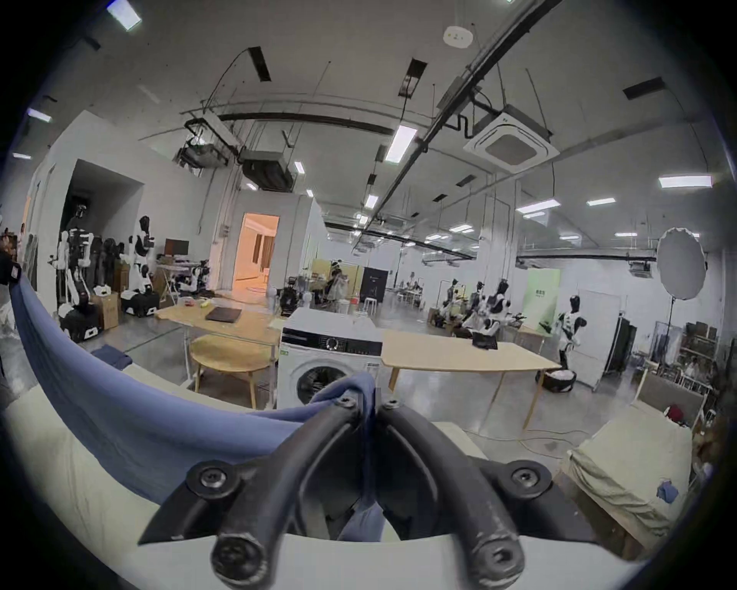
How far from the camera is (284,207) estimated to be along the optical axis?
553.8cm

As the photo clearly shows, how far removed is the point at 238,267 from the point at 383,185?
6.310 m

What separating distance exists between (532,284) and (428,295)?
3745 millimetres

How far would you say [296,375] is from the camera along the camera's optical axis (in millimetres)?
1175

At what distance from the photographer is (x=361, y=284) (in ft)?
25.147

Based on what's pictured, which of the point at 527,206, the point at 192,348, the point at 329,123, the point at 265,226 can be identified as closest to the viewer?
the point at 192,348

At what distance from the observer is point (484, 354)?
1616 millimetres

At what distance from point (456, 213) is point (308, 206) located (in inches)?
211.14

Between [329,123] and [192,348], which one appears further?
[329,123]

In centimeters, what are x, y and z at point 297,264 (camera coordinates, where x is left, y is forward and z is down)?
(197.7, 582.4, -85.0)

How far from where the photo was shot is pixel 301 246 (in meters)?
5.792

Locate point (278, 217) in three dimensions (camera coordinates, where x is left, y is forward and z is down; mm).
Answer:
(2535, 5548, -2184)

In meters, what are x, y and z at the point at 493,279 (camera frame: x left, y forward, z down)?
(-3.677, 5.756, -0.471)

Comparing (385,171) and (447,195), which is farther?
(447,195)

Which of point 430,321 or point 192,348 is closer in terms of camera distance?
point 192,348

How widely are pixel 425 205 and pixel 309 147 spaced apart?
514.2 centimetres

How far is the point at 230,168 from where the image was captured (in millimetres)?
4457

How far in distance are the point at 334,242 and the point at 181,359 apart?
7046 millimetres

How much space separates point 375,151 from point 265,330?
685.9cm

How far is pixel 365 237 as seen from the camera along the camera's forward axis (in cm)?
804.8

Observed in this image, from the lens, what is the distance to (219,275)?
17.366ft

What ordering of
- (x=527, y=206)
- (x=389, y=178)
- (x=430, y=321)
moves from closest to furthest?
(x=527, y=206), (x=430, y=321), (x=389, y=178)

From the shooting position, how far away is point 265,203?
542.3cm
